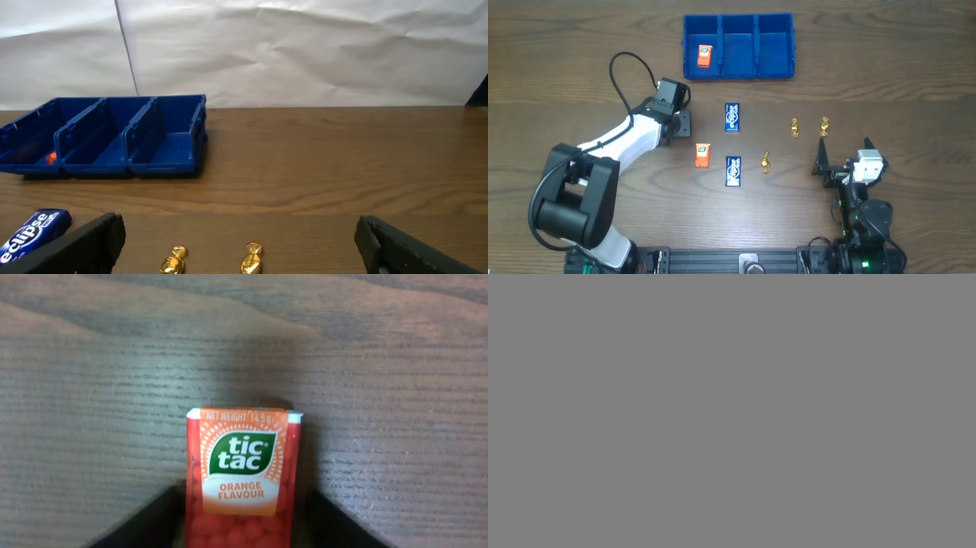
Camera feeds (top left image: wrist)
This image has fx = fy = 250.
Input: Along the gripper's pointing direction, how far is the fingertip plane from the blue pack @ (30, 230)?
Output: 4.6 inches
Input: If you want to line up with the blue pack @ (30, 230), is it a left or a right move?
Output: Left
